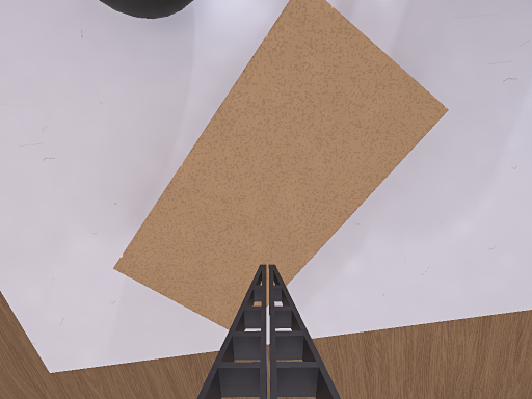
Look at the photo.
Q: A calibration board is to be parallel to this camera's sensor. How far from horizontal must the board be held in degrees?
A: 24
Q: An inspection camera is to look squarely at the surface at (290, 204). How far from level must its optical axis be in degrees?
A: 90
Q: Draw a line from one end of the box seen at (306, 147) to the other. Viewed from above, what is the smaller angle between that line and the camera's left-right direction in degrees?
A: 54
